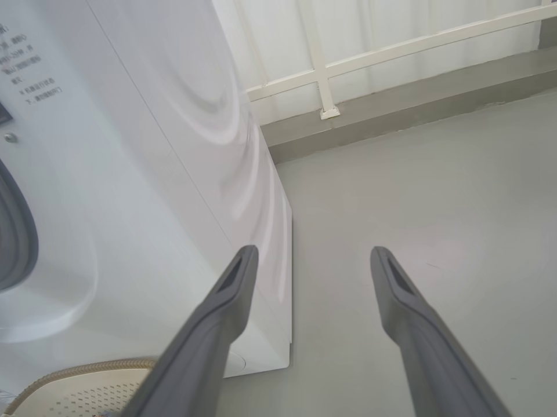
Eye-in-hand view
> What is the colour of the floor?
The floor is grey.
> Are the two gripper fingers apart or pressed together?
The two gripper fingers are apart.
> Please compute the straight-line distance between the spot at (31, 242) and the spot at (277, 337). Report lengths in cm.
32.6 cm
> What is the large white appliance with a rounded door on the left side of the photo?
A washing machine
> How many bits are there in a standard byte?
Eight bits
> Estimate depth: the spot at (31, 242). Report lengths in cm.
31.6 cm
